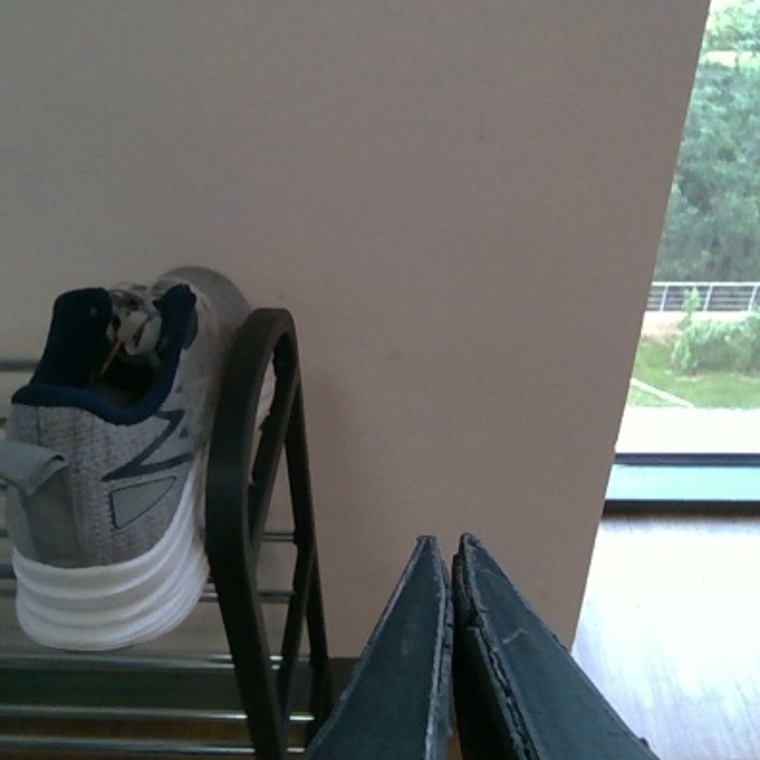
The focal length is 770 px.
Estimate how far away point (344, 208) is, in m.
0.464
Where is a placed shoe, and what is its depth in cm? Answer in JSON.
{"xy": [100, 459], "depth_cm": 28.3}
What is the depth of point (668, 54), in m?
0.412
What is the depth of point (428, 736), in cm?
6.5
